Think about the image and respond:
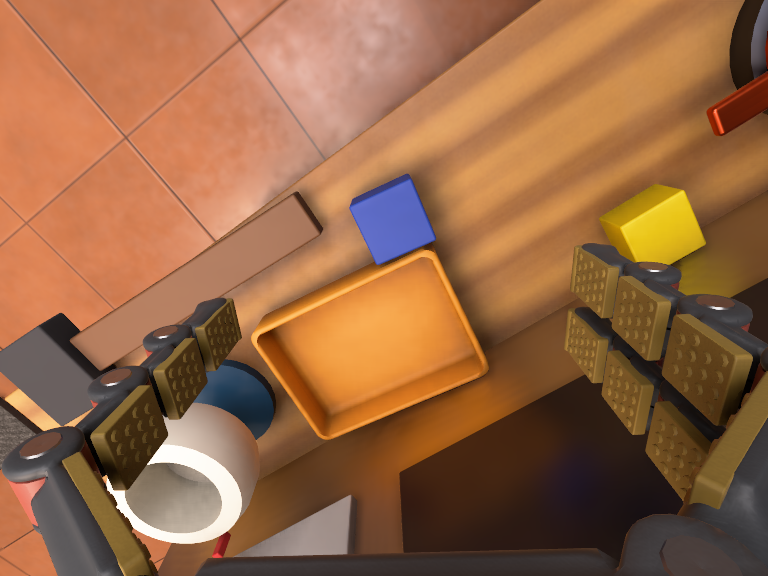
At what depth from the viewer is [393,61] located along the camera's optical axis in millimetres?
1041

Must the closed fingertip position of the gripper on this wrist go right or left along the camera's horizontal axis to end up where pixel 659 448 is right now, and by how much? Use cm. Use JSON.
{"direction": "right", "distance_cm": 6.7}

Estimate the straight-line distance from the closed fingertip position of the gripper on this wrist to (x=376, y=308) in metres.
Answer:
0.184

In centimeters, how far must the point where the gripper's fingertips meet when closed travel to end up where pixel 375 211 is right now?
13.8

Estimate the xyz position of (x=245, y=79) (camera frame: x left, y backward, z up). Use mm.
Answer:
(349, -1053, 526)

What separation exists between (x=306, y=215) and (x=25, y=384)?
28.0 cm

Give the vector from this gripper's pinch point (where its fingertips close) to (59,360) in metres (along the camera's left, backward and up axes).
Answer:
(0.271, -0.172, -0.051)

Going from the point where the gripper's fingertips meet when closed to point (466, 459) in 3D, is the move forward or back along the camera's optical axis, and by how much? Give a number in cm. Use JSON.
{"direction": "forward", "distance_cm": 10.8}

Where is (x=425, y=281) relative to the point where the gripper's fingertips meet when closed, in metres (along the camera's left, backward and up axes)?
(-0.028, -0.175, 0.013)

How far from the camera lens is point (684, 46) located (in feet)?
0.939

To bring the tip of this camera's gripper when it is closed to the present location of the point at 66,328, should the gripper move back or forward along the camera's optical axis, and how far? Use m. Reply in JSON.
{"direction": "forward", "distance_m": 0.182}

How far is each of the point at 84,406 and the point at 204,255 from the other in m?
0.178

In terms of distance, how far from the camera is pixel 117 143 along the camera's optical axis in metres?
1.107

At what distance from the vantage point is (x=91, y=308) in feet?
4.204

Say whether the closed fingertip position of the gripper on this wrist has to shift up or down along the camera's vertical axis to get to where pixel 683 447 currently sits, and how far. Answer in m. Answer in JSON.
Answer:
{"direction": "down", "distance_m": 0.031}

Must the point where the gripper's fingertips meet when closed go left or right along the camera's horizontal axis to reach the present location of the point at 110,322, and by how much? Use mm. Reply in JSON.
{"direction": "left", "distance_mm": 229}

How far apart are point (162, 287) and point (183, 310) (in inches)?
0.94

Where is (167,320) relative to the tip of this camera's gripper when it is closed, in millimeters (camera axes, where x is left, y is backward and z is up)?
(182, -171, -19)

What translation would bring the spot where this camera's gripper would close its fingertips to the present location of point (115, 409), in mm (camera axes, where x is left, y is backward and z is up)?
(74, 64, -23)

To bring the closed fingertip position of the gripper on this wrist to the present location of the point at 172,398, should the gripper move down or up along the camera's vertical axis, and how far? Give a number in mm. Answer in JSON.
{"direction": "down", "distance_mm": 25}
